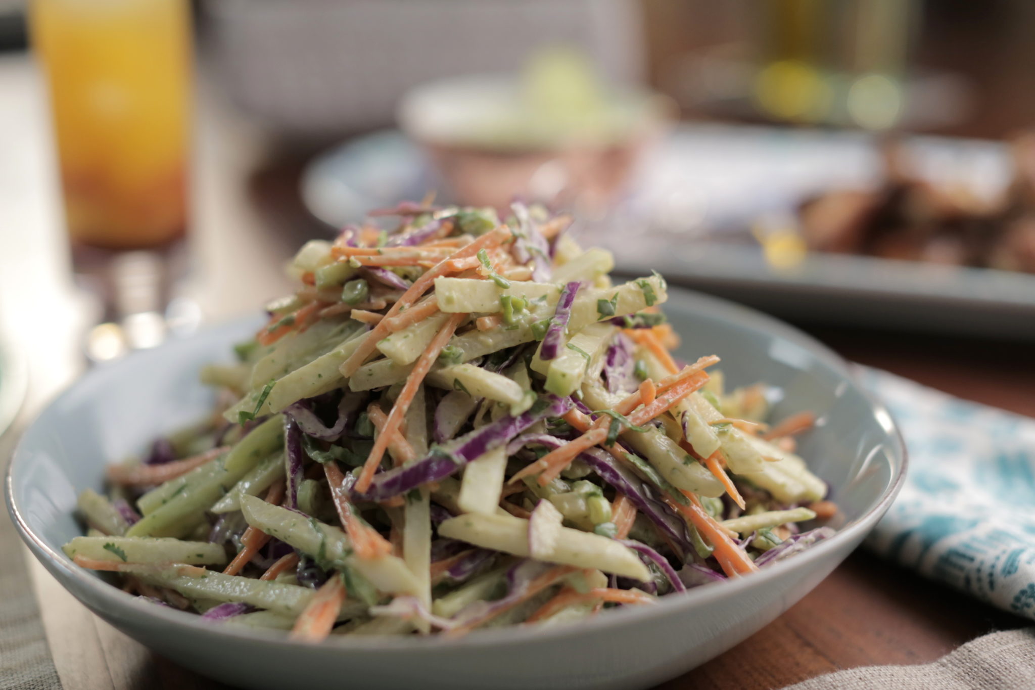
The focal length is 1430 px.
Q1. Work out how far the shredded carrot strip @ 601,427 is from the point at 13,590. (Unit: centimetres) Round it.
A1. 16 cm

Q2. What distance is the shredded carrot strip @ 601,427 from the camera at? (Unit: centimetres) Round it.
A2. 33 cm

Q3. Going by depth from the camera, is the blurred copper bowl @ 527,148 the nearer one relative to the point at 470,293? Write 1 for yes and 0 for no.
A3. 0

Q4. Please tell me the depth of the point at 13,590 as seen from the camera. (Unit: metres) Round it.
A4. 0.36 m

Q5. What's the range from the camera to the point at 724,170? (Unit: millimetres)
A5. 750 mm

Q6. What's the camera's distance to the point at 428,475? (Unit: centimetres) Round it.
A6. 31 cm

